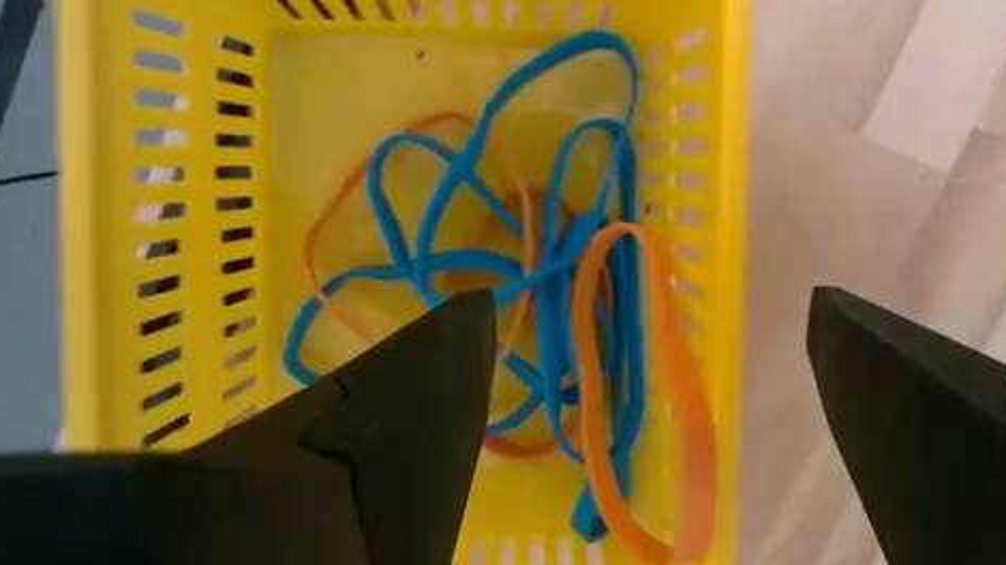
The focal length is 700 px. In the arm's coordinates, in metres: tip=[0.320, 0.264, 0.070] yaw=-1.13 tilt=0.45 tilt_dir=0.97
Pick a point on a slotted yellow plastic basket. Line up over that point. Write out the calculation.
Slotted yellow plastic basket: pixel (163, 153)
Where the gripper would land: (678, 306)
Gap right in the picture ≈ -0.091 m
Gap up in the picture ≈ 0.029 m
Picture right, in the arm's axes = (cos(yaw), sin(yaw)) = (cos(-1.13), sin(-1.13)) = (0.427, -0.904)
Picture up, in the arm's axes = (-sin(yaw), cos(yaw)) = (0.904, 0.427)
Move = gap right · picture right + gap up · picture up = -0.091 · (0.427, -0.904) + 0.029 · (0.904, 0.427) = (-0.013, 0.095) m
New position = tip + move = (0.320, 0.264) + (-0.013, 0.095) = (0.307, 0.359) m
Length of the move = √((-0.013)² + 0.095²) = 0.096 m
Already lined up (within 0.02 m)? 0.096 ≥ 0.02, so no
